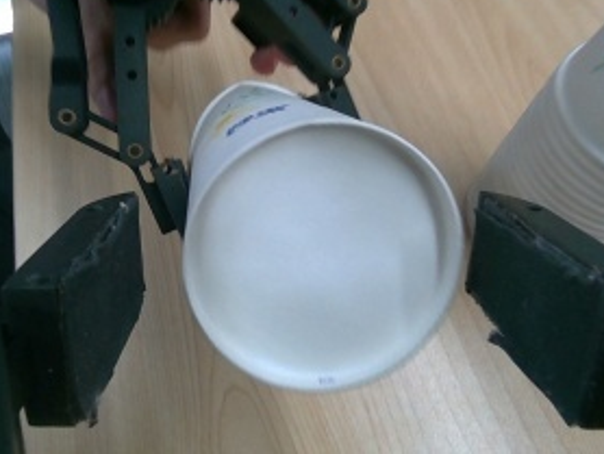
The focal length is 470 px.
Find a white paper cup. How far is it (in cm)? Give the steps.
Pixel: (324, 240)
Opposite edges: (258, 376), (360, 122)
Apparent size = √((360 − 258)² + (376 − 122)²) = 274 px
Real size ≈ 6.4 cm
Depth = focal length × real size ÷ apparent size = 470 × 6.4 ÷ 274 = 11.0 cm
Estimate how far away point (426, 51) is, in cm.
31.4
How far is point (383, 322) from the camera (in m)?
0.115
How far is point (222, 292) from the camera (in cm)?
11.0
